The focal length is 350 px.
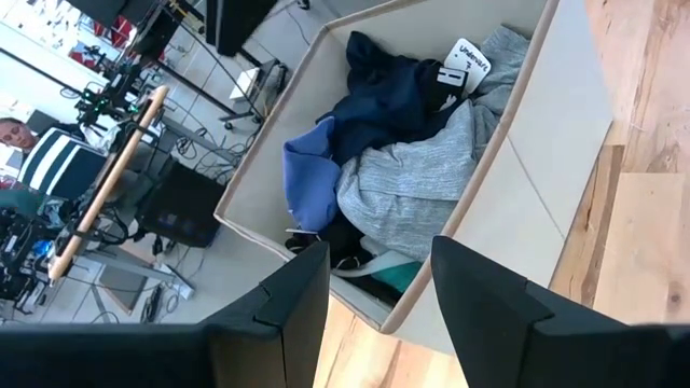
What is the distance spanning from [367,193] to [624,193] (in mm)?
244

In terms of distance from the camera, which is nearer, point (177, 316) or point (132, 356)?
point (132, 356)

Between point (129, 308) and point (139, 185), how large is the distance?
135.7cm

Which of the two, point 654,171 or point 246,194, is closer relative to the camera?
point 654,171

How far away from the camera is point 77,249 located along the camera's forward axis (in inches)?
73.25

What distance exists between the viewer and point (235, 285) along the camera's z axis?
2.128 metres

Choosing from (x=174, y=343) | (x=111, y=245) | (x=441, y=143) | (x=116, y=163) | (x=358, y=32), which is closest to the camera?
(x=174, y=343)

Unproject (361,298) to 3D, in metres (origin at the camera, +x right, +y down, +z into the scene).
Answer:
(0.010, 0.077, 0.267)

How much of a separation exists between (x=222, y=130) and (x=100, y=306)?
1.995 meters

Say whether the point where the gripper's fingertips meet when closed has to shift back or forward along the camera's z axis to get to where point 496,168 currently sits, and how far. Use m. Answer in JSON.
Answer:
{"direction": "forward", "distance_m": 0.103}

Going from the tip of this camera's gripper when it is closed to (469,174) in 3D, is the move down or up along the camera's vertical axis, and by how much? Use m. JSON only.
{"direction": "up", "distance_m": 0.038}

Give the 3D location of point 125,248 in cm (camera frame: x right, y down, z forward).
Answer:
(-177.2, 40.4, 276.0)

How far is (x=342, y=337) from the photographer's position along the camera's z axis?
0.479 metres

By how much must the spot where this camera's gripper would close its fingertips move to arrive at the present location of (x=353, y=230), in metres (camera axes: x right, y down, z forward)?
(-0.005, 0.014, 0.249)

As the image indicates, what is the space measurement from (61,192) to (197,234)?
824 mm

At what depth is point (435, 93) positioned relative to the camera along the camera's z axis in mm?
341

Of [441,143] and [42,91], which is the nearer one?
[441,143]

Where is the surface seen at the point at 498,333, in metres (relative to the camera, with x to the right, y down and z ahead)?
(0.030, 0.027, 0.069)

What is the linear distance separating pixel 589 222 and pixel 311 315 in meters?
0.352

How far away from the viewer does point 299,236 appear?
403 mm

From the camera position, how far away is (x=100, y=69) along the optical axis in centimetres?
295.2

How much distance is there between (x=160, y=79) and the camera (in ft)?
9.191

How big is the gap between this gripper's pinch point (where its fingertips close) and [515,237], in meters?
0.189

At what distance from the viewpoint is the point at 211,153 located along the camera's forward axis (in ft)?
9.629

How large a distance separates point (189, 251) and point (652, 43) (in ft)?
9.700

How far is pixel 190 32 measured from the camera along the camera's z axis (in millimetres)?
2670

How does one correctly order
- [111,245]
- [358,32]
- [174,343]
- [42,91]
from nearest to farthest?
[174,343]
[358,32]
[111,245]
[42,91]
